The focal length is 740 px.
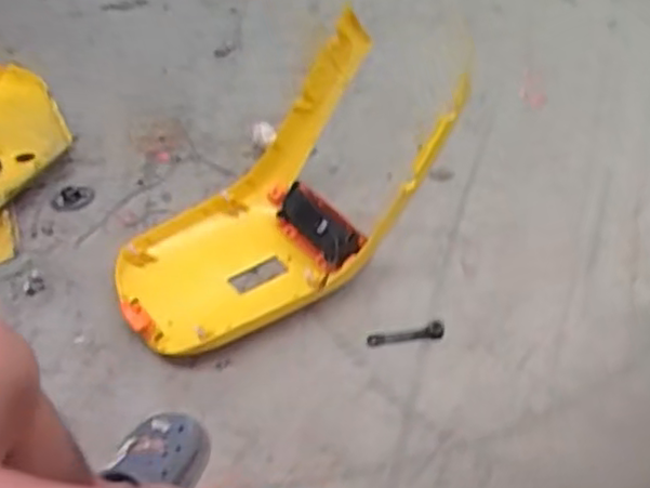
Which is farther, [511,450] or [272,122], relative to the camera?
[272,122]

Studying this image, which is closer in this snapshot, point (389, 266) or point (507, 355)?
point (507, 355)

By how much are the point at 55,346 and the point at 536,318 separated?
2.504 ft

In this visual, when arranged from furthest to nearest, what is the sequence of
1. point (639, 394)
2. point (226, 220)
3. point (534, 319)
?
1. point (226, 220)
2. point (534, 319)
3. point (639, 394)

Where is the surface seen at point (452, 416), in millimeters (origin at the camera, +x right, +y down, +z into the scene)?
(183, 247, 1054)

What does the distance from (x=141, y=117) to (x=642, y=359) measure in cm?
110.4

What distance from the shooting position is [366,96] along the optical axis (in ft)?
5.165

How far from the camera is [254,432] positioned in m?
1.054

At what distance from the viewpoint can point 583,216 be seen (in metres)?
1.368

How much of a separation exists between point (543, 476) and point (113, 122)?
114.4 cm

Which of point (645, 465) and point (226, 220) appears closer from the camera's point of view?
point (645, 465)

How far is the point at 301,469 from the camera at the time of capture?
978mm

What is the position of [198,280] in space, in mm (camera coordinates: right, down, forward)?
(-211, 62, 1254)

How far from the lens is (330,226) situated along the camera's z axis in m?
1.252

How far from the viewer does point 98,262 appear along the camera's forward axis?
134.5 centimetres

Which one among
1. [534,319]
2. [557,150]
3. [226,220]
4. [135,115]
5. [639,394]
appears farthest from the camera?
[135,115]

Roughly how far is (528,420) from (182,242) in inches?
24.76

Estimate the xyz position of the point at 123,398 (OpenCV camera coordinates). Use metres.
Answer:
(-0.294, 0.227, 1.098)

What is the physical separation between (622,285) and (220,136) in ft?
2.827

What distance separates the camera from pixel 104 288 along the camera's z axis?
1252mm

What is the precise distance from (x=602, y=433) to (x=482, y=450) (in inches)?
6.85

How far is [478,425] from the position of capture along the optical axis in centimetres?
104.6

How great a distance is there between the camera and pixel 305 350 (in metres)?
1.153
